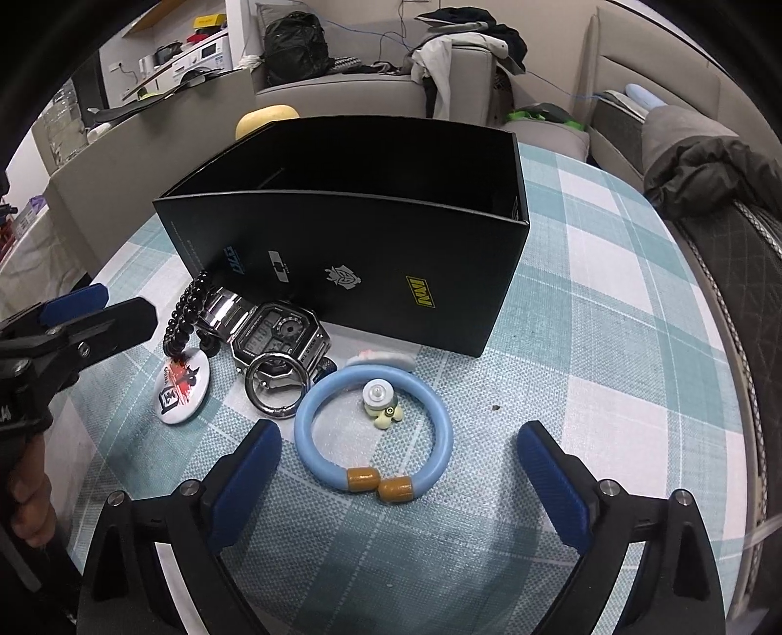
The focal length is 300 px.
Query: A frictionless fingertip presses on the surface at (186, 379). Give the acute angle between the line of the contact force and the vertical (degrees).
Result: 4°
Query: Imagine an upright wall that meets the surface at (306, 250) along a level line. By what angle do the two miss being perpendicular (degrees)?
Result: 89°
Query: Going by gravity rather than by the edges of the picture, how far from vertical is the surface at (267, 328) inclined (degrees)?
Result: 86°
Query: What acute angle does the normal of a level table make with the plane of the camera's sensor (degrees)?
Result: 51°
